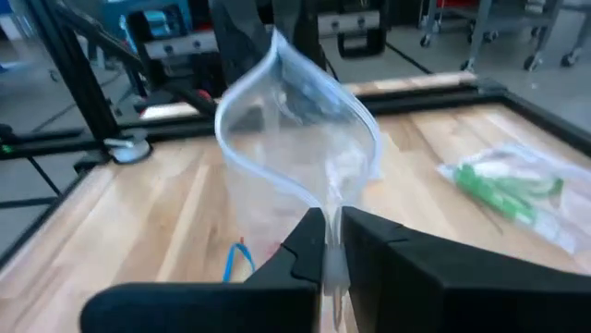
Estimate the camera's range to point (150, 128). Give it in meters. Just the number.
Answer:
0.571
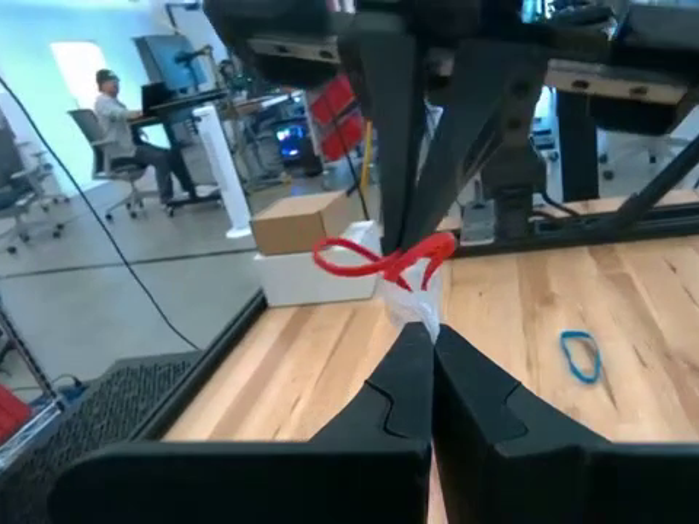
Estimate the camera's range to point (155, 58). Give it in meters. Just the number.
Answer:
3.942
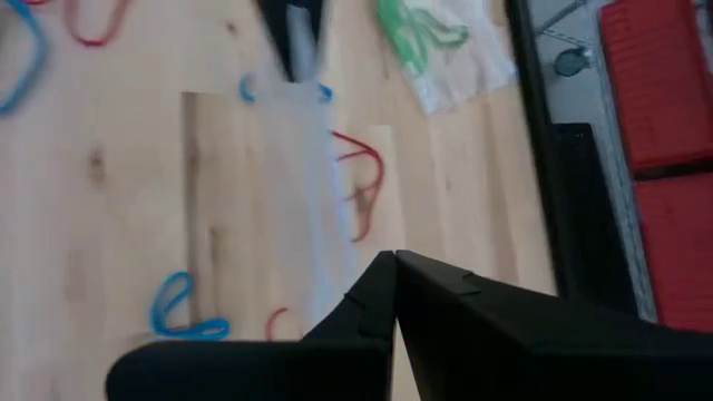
Estimate the camera's range to point (461, 196). Give it in meters. Just the number.
Answer:
0.356
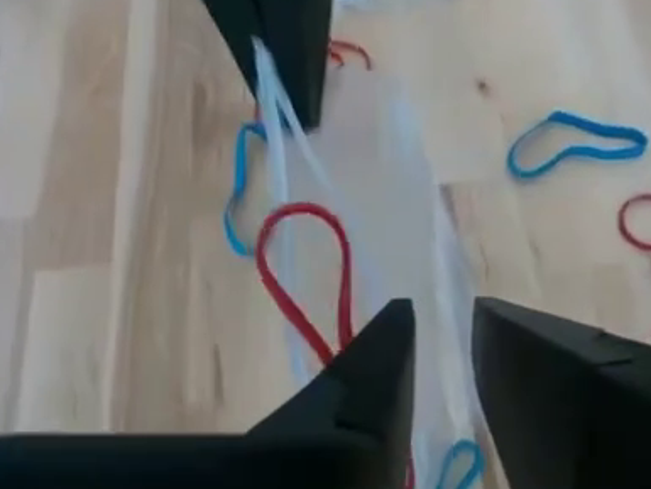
Estimate the camera's range to point (541, 97). Give it in meters. Just the number.
Answer:
0.297
